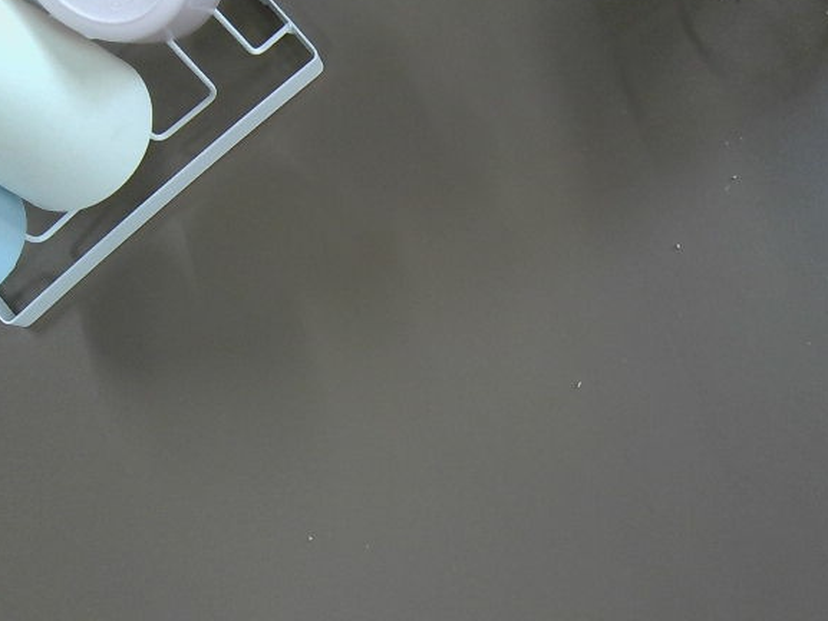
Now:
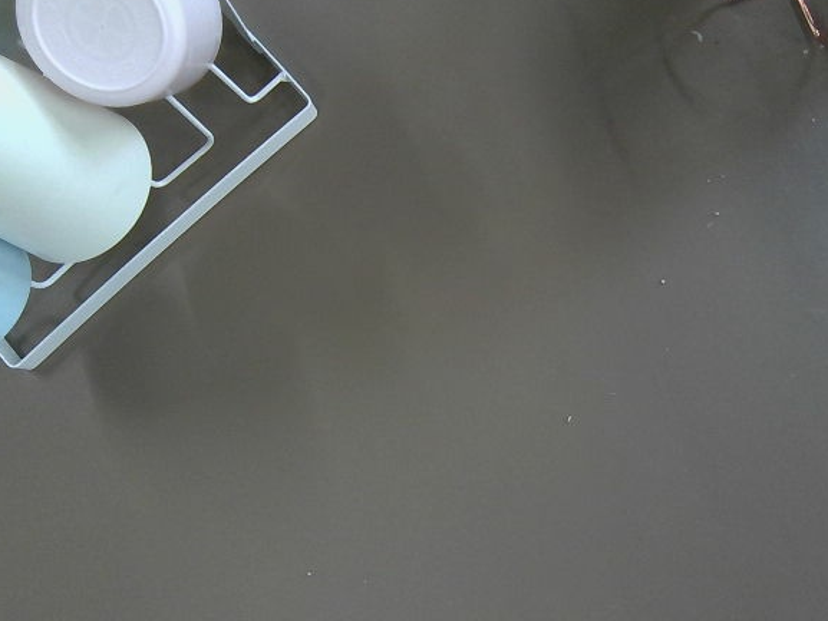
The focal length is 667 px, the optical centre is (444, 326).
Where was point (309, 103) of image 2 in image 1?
[315, 57]
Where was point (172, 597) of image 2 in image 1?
[170, 559]
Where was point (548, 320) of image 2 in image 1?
[559, 284]
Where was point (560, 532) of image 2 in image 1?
[567, 499]
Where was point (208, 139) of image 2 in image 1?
[211, 92]
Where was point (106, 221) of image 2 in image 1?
[104, 166]
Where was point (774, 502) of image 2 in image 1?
[785, 472]
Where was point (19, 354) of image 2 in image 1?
[13, 310]
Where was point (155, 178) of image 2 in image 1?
[156, 131]
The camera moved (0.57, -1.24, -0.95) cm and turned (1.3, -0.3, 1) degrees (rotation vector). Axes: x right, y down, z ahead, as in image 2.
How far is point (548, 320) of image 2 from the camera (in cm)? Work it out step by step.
Match in image 1: (559, 284)
Lens distortion: small
With the camera's turn undone = (559, 284) rotated by (-1.3, 0.3, -1) degrees = (562, 297)
Parallax in y = 297 - 320 = -23 px
Pixels from centre = 297 - 326 = -29 px
Depth = (focal length * move down - pixels from centre * move ahead) / parallax = (667 * (-1.24) - (-29) * (-0.95)) / (-23) = (-827.08 - 27.55) / (-23) = -854.63 / (-23) = 37.2 cm
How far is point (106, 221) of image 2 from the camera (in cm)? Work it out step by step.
Match in image 1: (104, 166)
Lens distortion: small
With the camera's turn undone = (104, 166) rotated by (-1.3, 0.3, -1) degrees = (108, 188)
Parallax in y = 188 - 221 = -33 px
Pixels from centre = 188 - 326 = -138 px
Depth = (focal length * move down - pixels from centre * move ahead) / parallax = (667 * (-1.24) - (-138) * (-0.95)) / (-33) = (-827.08 - 131.1) / (-33) = -958.18 / (-33) = 29.0 cm
